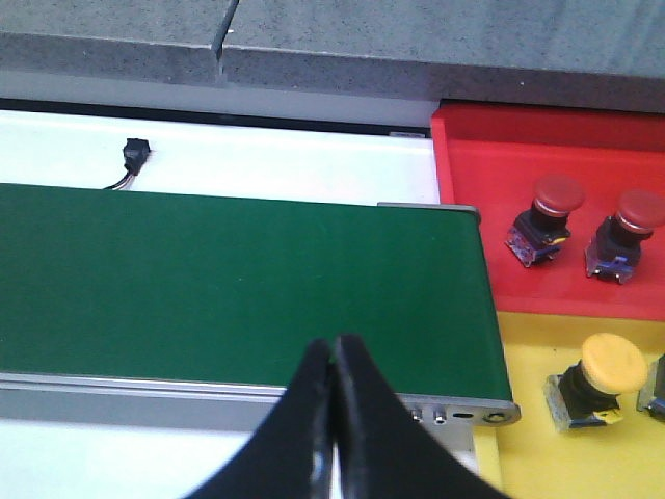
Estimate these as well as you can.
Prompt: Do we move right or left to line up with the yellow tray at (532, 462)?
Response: Should be right.

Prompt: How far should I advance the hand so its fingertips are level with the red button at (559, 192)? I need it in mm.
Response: 284 millimetres forward.

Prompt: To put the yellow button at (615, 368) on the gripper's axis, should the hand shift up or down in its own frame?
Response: Move the gripper down.

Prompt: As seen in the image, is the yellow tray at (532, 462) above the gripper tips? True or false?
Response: False.

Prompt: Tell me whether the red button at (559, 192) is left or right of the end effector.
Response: The answer is right.

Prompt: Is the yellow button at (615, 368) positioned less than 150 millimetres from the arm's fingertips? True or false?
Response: False.

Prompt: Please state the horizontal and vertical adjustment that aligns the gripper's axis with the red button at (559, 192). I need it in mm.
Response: It's 171 millimetres right and 35 millimetres down in the gripper's frame.

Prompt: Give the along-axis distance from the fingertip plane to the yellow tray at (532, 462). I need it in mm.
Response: Something like 168 millimetres.

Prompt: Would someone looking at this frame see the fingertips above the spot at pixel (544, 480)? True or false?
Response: True.

